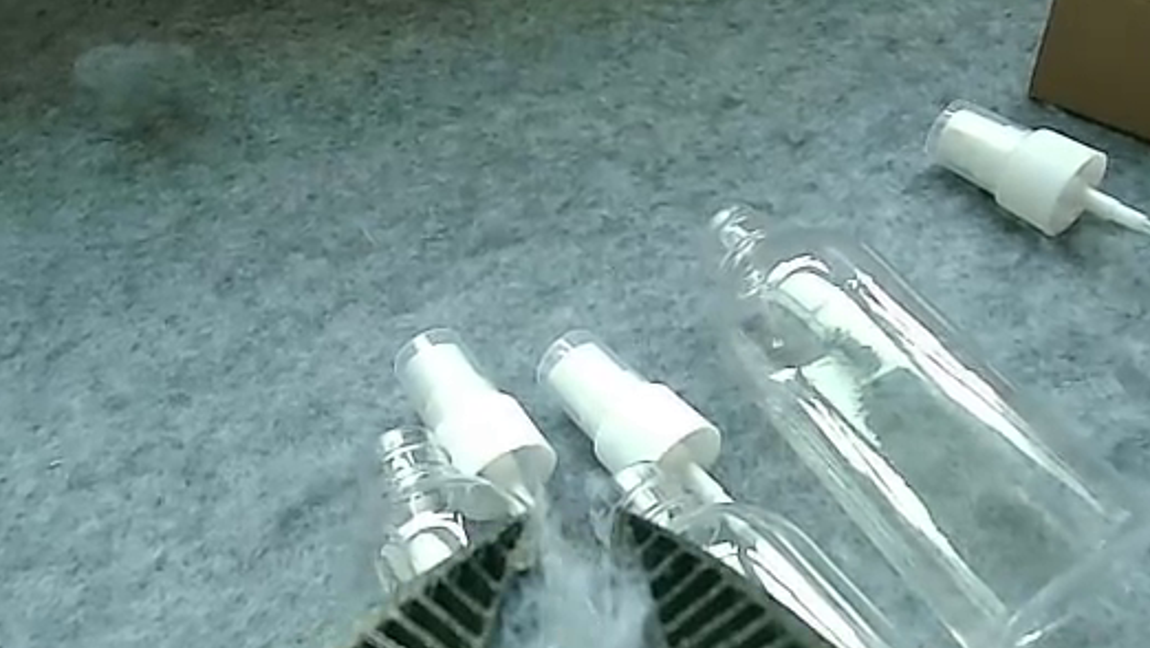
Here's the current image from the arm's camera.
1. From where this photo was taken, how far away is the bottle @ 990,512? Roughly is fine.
Approx. 21 centimeters.
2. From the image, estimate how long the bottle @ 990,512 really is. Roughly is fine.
Approx. 13 centimeters.
